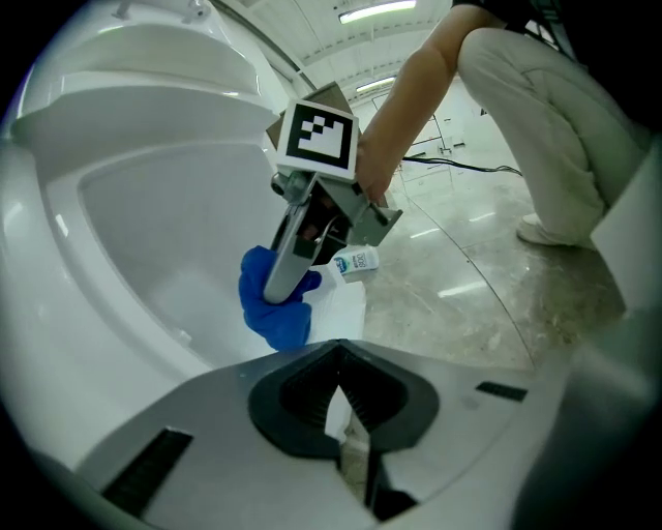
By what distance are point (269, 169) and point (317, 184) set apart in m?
0.156

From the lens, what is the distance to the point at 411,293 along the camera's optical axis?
310 millimetres

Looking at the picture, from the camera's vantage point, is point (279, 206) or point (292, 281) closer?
point (292, 281)

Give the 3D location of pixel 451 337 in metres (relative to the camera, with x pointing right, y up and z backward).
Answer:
(0.187, -0.118, -0.198)

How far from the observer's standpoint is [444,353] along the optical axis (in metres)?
0.186

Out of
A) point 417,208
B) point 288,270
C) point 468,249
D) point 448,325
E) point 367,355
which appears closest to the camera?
point 367,355

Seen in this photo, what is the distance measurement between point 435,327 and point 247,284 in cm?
28.5

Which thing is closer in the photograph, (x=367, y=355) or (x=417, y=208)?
(x=367, y=355)

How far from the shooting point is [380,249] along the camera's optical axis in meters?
0.510

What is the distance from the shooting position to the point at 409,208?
70.7 cm

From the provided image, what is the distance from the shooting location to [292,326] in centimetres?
14.6

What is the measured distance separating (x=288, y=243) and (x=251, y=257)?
1.83 inches

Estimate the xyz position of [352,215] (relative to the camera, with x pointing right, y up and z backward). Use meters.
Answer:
(0.017, 0.041, -0.131)

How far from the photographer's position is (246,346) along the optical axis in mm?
252

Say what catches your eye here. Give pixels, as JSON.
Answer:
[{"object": "blue label", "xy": [341, 265]}]

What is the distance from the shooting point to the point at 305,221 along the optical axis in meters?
0.130

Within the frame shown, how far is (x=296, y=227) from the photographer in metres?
0.126

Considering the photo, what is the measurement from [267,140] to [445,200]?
2.498 feet
